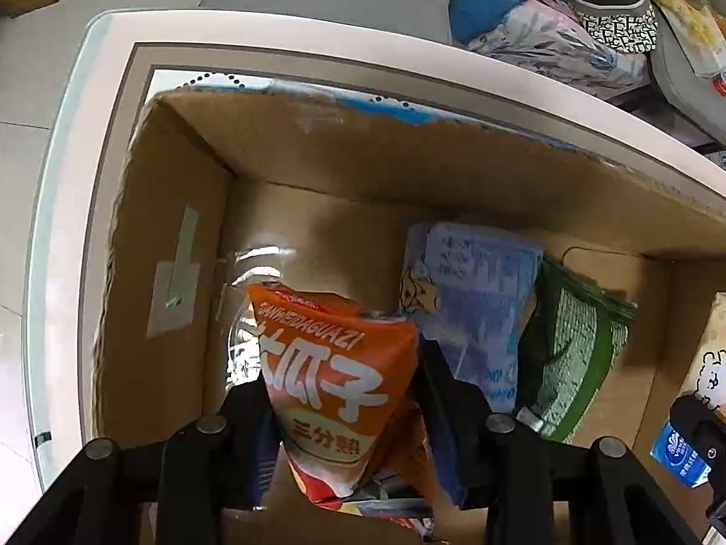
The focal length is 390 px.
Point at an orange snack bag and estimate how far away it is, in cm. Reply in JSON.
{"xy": [337, 380], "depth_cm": 8.4}
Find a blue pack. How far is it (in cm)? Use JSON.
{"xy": [474, 299], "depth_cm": 17.0}
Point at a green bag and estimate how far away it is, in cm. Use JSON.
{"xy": [568, 356], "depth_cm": 17.0}
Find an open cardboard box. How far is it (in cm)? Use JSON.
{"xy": [174, 198], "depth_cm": 13.2}
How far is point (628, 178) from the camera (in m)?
0.108
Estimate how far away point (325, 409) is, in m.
0.085
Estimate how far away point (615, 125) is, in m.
0.219
